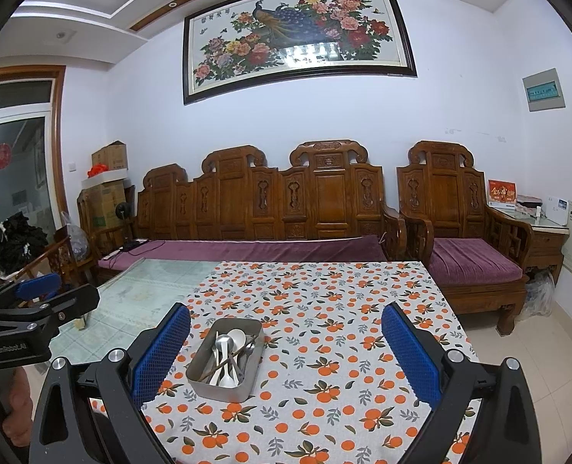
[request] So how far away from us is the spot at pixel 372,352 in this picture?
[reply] The spot at pixel 372,352 sits about 44.6 centimeters away.
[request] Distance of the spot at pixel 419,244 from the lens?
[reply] Estimated at 100.6 centimeters.
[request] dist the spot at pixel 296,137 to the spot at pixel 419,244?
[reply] Straight line: 106.3 centimeters.
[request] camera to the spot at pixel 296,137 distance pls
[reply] I'd say 155.0 centimeters.
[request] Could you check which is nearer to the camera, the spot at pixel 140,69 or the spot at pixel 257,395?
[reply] The spot at pixel 257,395 is closer to the camera.
